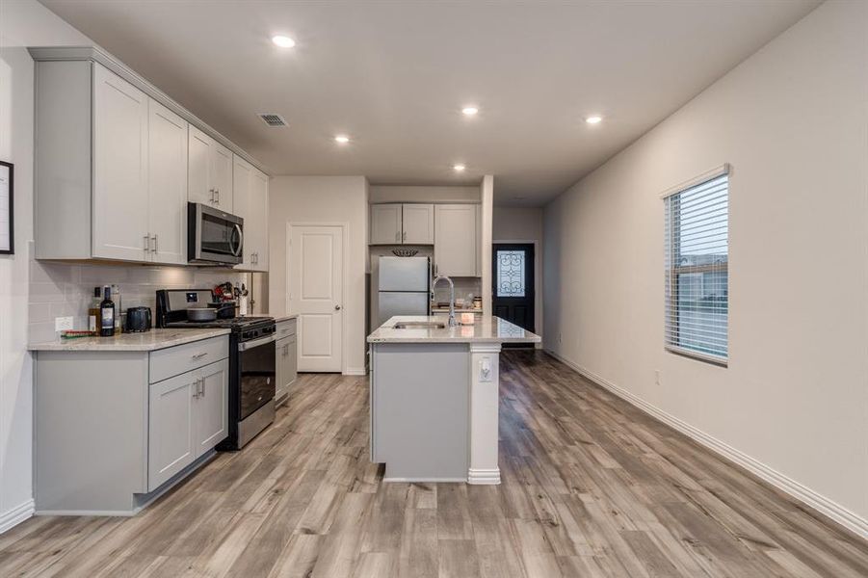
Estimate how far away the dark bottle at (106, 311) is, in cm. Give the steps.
Opposite edges: (107, 286), (107, 336)
Real size ≈ 29.8 cm
Apparent size = 336 - 286 = 50 px
Focal length ≈ 440 px
Distance from the camera = focal length × real size / apparent size = 440 × 29.8 / 50 = 262.2 cm
